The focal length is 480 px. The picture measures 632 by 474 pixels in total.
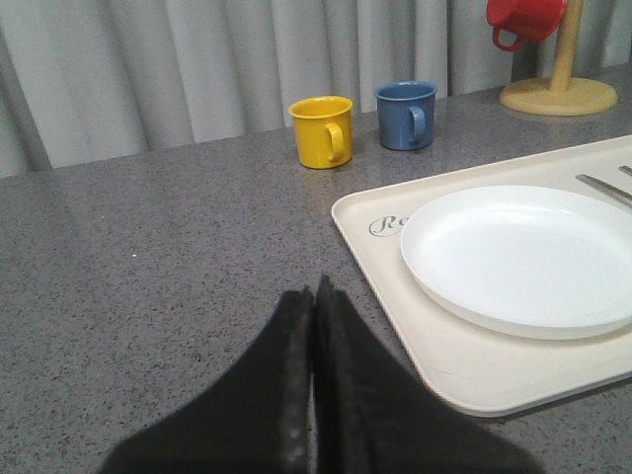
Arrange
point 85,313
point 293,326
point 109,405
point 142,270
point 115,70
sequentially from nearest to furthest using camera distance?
point 293,326
point 109,405
point 85,313
point 142,270
point 115,70

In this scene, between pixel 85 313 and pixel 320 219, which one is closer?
pixel 85 313

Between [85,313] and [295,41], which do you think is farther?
[295,41]

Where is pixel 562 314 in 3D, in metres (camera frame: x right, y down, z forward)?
(0.166, 0.067, 0.330)

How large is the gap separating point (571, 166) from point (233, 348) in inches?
16.02

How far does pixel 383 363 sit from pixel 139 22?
2.221 ft

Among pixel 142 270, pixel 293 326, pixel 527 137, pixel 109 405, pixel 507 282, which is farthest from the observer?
pixel 527 137

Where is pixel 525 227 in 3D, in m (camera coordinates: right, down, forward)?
(0.183, 0.011, 0.426)

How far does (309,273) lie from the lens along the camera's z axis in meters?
0.408

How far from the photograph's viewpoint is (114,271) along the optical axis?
1.453ft

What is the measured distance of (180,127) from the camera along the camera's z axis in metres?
0.721

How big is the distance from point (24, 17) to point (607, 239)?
26.98 inches

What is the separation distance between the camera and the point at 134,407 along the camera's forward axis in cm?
30.4

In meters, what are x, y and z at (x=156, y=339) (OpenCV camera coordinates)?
(-0.117, 0.091, 0.356)

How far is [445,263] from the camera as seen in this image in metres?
0.395

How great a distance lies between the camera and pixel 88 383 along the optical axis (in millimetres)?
325

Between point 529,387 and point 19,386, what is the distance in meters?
0.329

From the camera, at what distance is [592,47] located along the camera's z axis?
77.6 centimetres

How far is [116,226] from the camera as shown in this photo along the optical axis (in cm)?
51.8

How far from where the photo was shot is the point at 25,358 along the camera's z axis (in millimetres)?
353

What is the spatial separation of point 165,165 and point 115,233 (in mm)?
179

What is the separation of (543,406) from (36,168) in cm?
71.4

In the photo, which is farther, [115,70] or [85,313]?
[115,70]
